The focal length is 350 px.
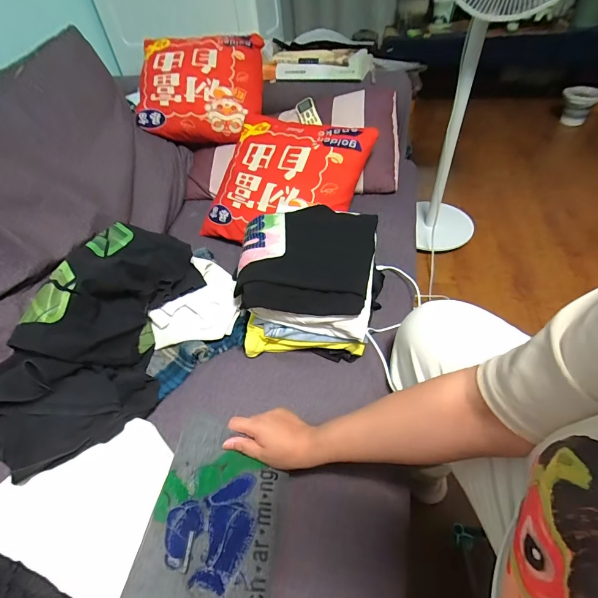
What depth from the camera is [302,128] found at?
84.3 cm

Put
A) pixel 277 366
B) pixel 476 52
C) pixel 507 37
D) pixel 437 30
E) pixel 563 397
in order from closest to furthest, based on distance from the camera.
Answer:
1. pixel 563 397
2. pixel 277 366
3. pixel 476 52
4. pixel 507 37
5. pixel 437 30

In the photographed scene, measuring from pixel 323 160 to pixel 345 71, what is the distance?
38.1 centimetres

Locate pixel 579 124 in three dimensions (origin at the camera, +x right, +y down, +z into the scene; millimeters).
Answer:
(1525, -951, 1903)

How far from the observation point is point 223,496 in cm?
47.1

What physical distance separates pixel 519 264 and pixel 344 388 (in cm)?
102.8

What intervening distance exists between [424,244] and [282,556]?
119.6 centimetres

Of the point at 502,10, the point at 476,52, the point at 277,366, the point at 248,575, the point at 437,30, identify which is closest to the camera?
the point at 248,575

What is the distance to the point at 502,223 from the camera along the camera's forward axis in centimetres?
142.9

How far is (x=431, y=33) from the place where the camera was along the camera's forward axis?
6.335ft

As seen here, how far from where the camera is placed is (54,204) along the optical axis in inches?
27.83

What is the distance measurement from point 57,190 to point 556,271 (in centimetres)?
150.2

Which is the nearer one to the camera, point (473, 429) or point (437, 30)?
point (473, 429)

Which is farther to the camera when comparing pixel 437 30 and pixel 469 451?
pixel 437 30

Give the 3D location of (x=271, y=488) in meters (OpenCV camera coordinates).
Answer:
(-0.039, 0.264, 0.488)

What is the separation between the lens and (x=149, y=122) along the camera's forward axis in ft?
3.04

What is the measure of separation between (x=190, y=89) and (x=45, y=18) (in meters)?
0.77

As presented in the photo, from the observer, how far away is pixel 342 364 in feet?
2.09

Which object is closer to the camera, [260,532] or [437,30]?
[260,532]

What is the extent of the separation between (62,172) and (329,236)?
0.59m

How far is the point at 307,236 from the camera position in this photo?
2.097 ft

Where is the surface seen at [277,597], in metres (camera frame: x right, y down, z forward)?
(-0.027, 0.369, 0.432)

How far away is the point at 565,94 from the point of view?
1.82 meters
